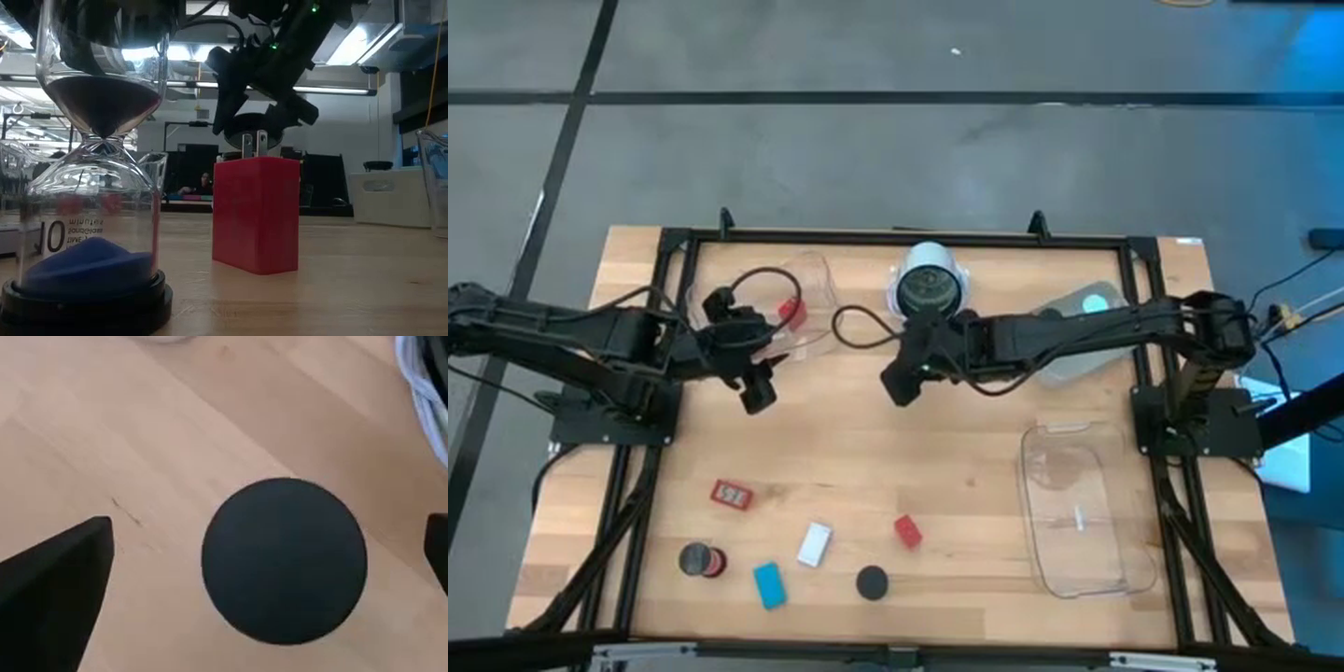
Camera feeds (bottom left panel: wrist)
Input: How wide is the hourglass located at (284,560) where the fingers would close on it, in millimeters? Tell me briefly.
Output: The estimated width of the hourglass located at (284,560) is 45 millimeters.
